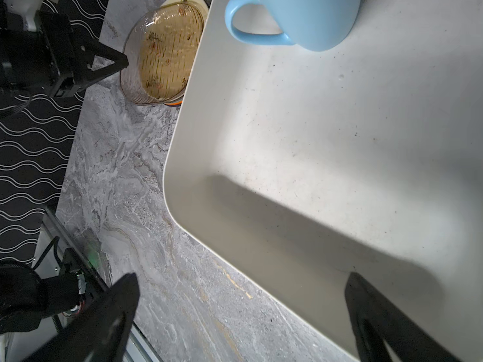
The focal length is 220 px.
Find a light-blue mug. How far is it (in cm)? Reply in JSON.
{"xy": [311, 2], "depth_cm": 16.0}
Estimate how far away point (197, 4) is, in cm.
31.2
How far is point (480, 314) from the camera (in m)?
0.111
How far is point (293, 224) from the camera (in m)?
0.226
